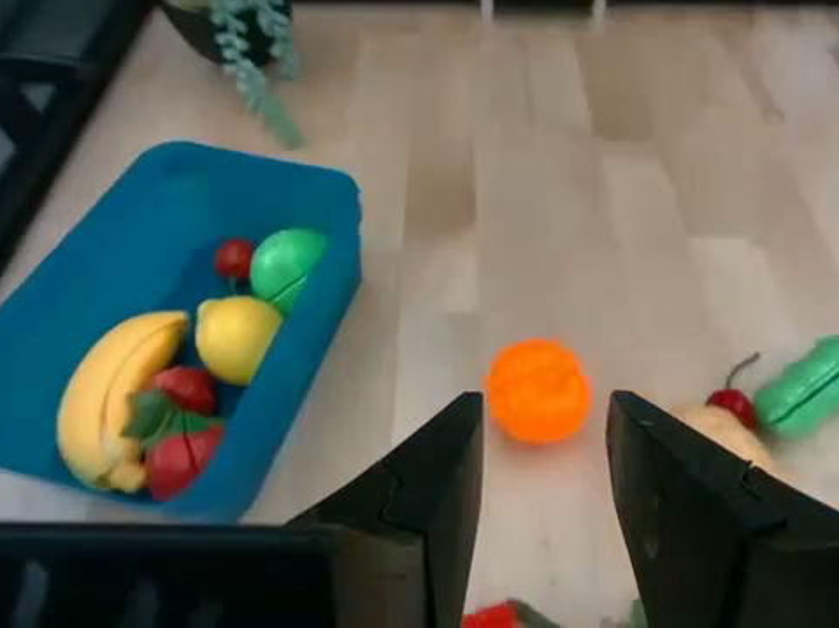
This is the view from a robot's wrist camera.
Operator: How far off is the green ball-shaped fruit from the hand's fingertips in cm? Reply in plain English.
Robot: Distance from the fingertips to the green ball-shaped fruit: 22.8 cm.
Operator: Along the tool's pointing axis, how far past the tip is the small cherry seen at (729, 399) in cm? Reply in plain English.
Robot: For the fingertips to be even with the small cherry seen at (729, 399), the arm must advance 15.9 cm.
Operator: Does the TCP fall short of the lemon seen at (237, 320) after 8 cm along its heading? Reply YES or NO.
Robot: YES.
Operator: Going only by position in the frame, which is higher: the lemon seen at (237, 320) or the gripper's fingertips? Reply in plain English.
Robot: The lemon seen at (237, 320) is higher in the frame.
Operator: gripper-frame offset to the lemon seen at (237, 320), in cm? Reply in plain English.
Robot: Using the gripper's own axes, the move from the fingertips to the lemon seen at (237, 320) is 13.7 cm to the left, 4.0 cm down and 16.3 cm forward.
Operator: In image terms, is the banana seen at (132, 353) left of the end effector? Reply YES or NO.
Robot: YES.
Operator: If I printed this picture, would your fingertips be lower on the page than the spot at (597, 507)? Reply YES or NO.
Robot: NO.
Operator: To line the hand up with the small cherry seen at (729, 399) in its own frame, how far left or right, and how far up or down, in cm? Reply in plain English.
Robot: The sideways and vertical offset from the gripper's axis to the small cherry seen at (729, 399) is 10.8 cm to the right and 8.1 cm down.
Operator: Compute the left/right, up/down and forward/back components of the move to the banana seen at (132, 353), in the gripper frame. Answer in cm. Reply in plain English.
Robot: The TCP reaches the banana seen at (132, 353) after a tool-frame translation of 18.8 cm to the left, 5.5 cm down and 15.7 cm forward.
